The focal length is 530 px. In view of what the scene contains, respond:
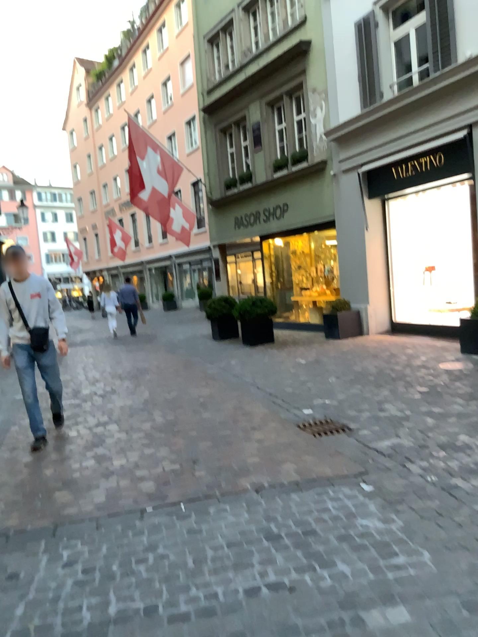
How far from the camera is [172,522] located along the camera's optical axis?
9.41 ft

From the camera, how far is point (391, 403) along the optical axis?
4.89 m

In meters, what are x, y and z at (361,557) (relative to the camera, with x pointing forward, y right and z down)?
(2.38, 0.55, 1.10)

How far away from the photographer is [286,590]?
2166 mm

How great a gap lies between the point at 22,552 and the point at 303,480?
1.64 meters

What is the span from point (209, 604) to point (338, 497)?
1.16 meters

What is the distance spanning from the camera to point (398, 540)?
2.52 metres

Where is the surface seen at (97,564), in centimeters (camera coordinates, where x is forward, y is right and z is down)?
(250, -66, 119)

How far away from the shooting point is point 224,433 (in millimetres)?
4391

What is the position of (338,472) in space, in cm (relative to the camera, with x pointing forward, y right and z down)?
(342, 65, 103)

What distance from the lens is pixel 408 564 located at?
231 cm

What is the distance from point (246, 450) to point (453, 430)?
1576mm

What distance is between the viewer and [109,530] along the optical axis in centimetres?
286

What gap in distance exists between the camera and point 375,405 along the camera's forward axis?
486cm

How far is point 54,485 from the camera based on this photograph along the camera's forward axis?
141 inches
